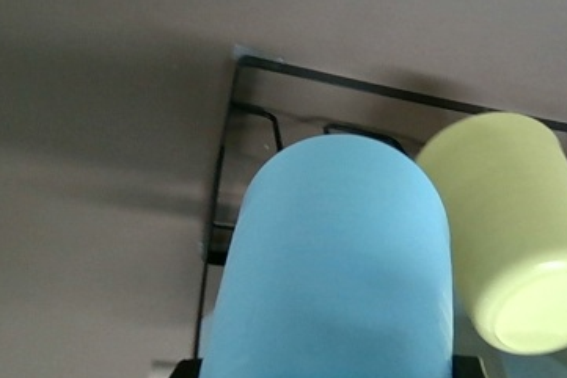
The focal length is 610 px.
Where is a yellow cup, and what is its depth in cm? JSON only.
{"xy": [537, 281], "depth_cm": 23.1}
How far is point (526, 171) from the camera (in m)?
0.257
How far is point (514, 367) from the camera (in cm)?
26.6
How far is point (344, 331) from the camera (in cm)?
12.6
